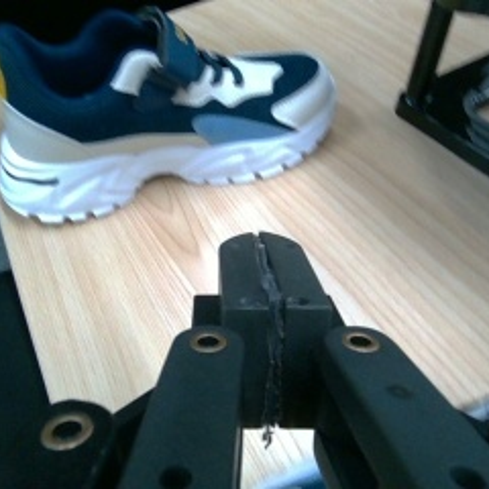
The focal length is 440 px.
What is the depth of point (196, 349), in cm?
7.2
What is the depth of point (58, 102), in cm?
22.9
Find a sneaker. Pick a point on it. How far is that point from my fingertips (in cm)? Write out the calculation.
Where the fingertips would meet: pixel (253, 277), depth ~ 11.2 cm
Sneaker: pixel (135, 106), depth ~ 23.6 cm
Forward = object depth - fingertip depth = 23.6 - 11.2 = 12.4 cm
Right of the fingertips ~ -5.3 cm
Down from the fingertips ~ -8.2 cm
Total distance = sqrt(forward**2 + right**2 + down**2) = sqrt(12.4**2 + (-5.3)**2 + (-8.2)**2) = 15.8 cm
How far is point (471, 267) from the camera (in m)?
0.234
